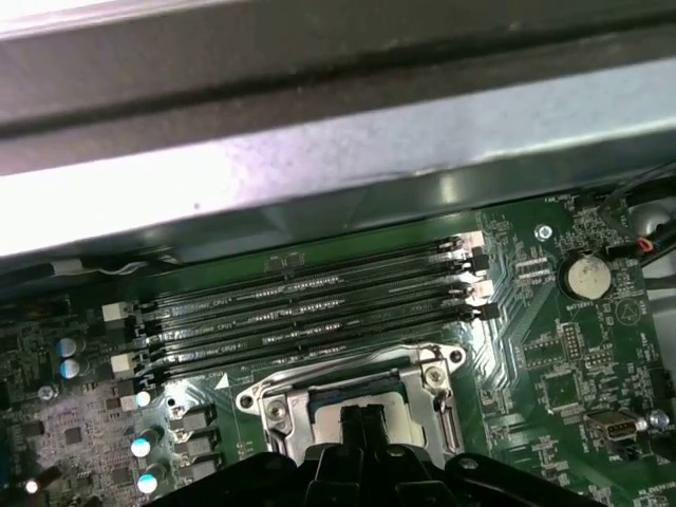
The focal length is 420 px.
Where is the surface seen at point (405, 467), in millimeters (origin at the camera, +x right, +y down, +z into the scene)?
(17, 52, 104)

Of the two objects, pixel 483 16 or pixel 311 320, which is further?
pixel 311 320

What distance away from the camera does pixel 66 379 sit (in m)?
0.181

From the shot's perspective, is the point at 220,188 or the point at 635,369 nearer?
the point at 220,188

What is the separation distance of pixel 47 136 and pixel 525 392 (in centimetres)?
20.4

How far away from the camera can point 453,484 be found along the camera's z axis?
0.319ft

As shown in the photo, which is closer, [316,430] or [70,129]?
[70,129]

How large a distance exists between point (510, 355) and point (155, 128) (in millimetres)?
190

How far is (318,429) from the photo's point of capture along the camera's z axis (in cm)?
17.9

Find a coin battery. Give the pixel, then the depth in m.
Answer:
(583, 277), 0.189 m

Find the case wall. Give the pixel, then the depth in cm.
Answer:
(318,170), 3.8 cm

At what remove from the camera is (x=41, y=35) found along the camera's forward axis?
0.116ft

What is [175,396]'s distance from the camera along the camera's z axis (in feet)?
0.600

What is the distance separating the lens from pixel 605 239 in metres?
0.196

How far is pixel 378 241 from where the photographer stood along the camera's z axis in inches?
7.42

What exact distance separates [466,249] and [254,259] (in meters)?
0.092

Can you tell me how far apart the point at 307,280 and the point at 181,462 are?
0.096 meters

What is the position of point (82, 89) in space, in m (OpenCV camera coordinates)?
(-0.022, -0.015, 0.036)

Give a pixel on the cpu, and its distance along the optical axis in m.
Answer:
(407,415), 0.180 m

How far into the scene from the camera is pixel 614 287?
19.5cm
